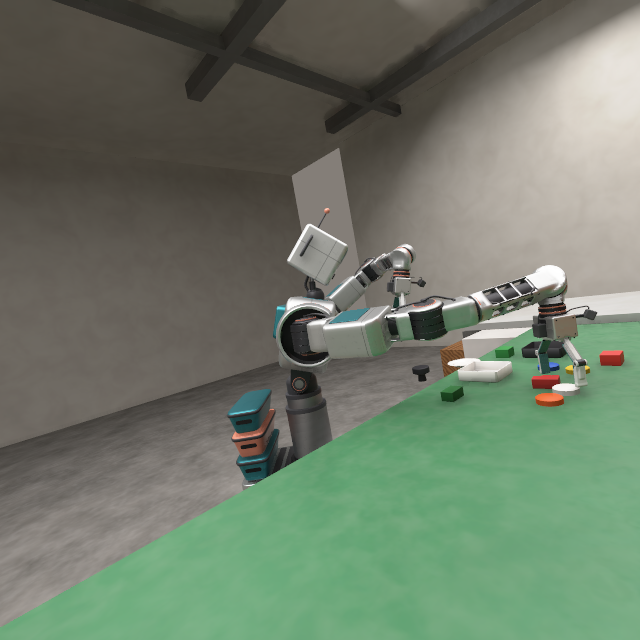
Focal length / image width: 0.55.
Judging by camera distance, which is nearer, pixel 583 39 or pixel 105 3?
pixel 105 3

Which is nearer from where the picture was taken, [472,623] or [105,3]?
[472,623]

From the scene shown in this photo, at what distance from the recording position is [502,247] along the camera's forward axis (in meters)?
5.22

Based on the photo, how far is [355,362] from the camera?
6105 millimetres

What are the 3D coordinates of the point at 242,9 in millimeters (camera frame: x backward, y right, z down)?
(-3479, -736, -2947)

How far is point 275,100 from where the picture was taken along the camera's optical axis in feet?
17.50

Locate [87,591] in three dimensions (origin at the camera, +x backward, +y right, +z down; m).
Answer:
(-0.528, -0.335, 0.391)

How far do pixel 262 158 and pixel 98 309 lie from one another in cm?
417.4

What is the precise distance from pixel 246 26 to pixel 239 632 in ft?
14.68

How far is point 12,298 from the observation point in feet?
16.08

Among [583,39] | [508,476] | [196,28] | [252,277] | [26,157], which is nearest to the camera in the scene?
[508,476]

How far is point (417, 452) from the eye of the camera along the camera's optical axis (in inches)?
30.33

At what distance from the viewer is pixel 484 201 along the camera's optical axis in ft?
17.34

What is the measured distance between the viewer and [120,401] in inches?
223.38

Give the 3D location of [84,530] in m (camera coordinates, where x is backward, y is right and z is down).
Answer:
(-2.301, -1.479, 1.322)

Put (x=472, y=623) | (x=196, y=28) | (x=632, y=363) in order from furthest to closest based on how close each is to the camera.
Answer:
(x=196, y=28) → (x=632, y=363) → (x=472, y=623)

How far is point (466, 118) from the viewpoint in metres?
5.27

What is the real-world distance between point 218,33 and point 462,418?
463.7 centimetres

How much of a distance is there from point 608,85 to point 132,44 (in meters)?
5.20

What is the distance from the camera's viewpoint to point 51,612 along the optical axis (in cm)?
50.0

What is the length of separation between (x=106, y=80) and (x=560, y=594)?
5672 mm

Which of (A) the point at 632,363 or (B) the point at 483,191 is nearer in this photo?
(A) the point at 632,363

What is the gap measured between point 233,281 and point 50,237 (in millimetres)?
2919
